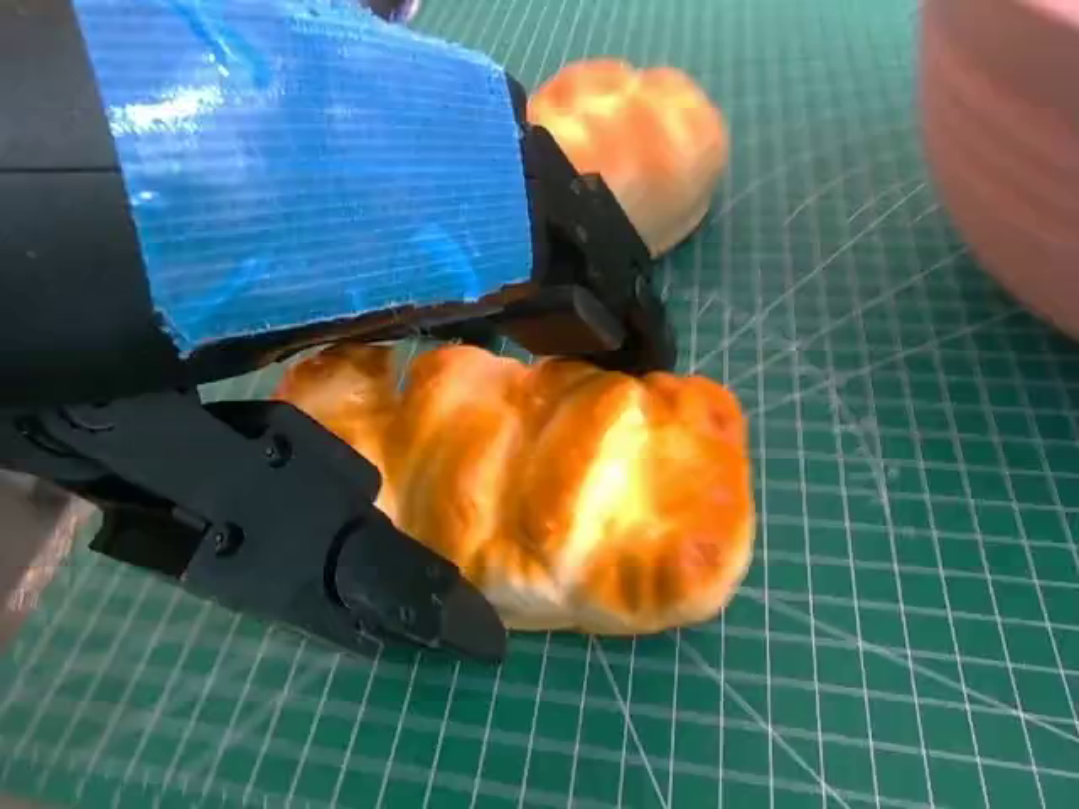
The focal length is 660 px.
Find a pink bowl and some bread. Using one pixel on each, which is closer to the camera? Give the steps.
Pink bowl: pixel (998, 58), depth: about 12.9 cm
Bread: pixel (646, 130), depth: about 19.7 cm
Compare the depths: 12.9 < 19.7
Closer to the camera: pink bowl
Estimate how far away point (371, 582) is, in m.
0.09
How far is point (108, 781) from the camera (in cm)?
14.0
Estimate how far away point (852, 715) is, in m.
0.13
